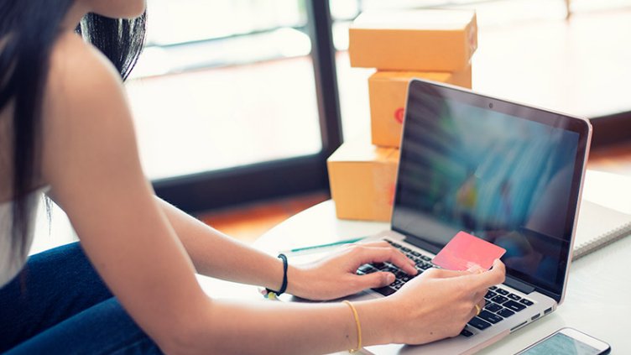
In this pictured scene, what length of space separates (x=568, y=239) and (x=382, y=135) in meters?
0.54

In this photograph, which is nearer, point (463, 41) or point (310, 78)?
point (463, 41)

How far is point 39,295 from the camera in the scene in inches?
43.1

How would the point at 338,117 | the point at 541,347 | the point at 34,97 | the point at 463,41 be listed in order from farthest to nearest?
1. the point at 338,117
2. the point at 463,41
3. the point at 541,347
4. the point at 34,97

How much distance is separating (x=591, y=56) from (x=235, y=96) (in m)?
1.48

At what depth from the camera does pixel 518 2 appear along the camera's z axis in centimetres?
318

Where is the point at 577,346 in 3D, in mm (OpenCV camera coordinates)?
(318, 205, 929)

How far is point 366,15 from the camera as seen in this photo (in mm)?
1593

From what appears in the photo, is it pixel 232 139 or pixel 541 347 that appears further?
pixel 232 139

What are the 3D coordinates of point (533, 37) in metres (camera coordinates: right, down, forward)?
(0.93, -0.60, 3.26)

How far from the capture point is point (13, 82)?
0.75m

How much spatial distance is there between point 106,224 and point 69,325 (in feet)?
0.69

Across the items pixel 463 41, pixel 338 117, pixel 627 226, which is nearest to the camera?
pixel 627 226

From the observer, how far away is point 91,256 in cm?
84

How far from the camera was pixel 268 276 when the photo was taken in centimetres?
112

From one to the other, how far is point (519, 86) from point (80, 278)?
2.29 meters

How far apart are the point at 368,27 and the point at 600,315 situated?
0.73m

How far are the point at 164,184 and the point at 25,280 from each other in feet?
5.19

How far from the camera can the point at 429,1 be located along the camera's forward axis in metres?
2.78

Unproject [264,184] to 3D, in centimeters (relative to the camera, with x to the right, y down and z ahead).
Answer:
(-18, 2, 275)

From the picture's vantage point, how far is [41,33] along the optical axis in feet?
2.46

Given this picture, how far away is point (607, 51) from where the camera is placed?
3182 mm
